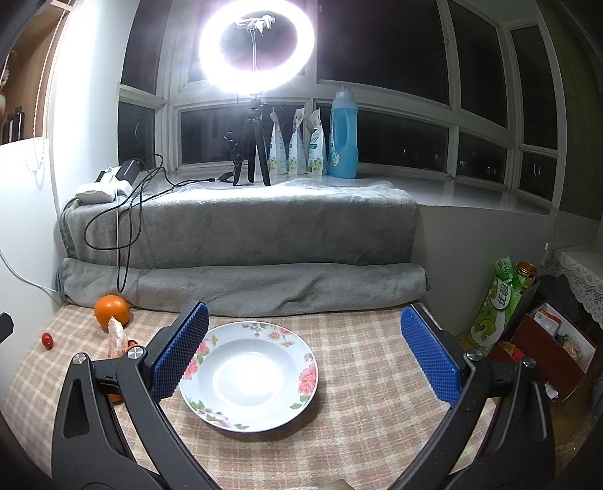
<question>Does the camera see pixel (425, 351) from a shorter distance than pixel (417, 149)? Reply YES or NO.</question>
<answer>YES</answer>
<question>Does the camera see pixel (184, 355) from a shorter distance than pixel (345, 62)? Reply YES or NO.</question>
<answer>YES</answer>
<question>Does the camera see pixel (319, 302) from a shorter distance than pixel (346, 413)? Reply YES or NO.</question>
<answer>NO</answer>
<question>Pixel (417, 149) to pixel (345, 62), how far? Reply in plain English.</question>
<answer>Approximately 0.640 m.</answer>
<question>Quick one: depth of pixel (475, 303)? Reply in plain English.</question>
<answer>Approximately 0.550 m.</answer>
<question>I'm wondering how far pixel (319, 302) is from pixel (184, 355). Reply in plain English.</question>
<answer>I get 0.342 m.</answer>
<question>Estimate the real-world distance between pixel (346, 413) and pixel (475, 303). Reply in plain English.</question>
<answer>approx 0.577 m</answer>
